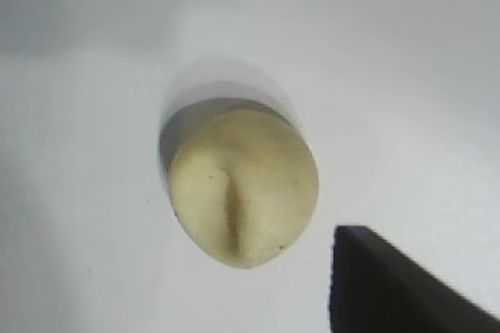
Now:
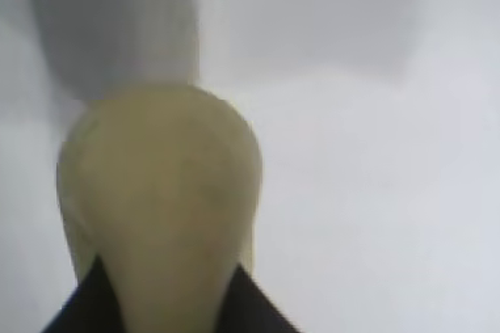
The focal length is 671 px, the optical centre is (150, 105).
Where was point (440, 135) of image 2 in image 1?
[350, 163]
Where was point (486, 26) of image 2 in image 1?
[375, 93]
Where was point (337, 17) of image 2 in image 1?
[285, 83]
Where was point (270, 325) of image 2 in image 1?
on the gripper
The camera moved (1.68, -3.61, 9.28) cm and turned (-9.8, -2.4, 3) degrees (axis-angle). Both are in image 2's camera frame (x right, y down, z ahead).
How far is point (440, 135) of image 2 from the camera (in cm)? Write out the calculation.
In image 1: (350, 163)
Lens distortion: small
Without the rotation = (350, 163) rotated by (9.8, 2.4, -3) degrees = (381, 37)
Parallax in y = 37 − 135 = -98 px
Pixels from centre = 37 − 105 = -68 px
Depth = (focal length × move down − pixels from centre × move ahead) / parallax = (671 × (-3.61) − (-68) × 9.28) / (-98) = (-2422.31 − (-631.04)) / (-98) = -1791.27 / (-98) = 18.3 cm
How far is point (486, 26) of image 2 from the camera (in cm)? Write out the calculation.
In image 1: (375, 93)
Lens distortion: small
Without the rotation = (375, 93) rotated by (9.8, 2.4, -3) degrees = (408, -37)
Parallax in x = 408 − 486 = -78 px
Pixels from centre = 408 − 150 = 258 px
Depth = (focal length × move right − pixels from centre × move ahead) / parallax = (671 × 1.68 − 258 × 9.28) / (-78) = (1127.28 − 2394.24) / (-78) = -1266.96 / (-78) = 16.2 cm
